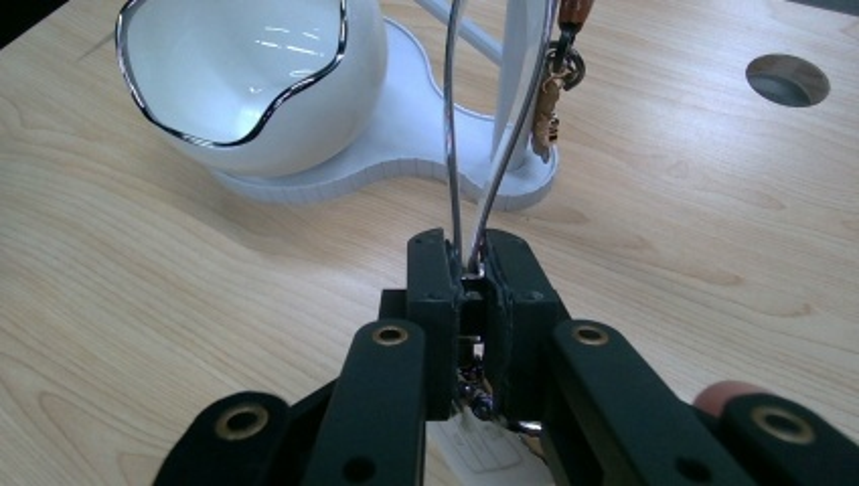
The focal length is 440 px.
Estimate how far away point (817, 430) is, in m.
0.054
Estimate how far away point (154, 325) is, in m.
0.239
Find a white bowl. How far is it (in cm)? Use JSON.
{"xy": [254, 73], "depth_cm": 27.7}
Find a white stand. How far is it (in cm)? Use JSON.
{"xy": [398, 150], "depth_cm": 26.7}
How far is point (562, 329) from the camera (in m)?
0.075
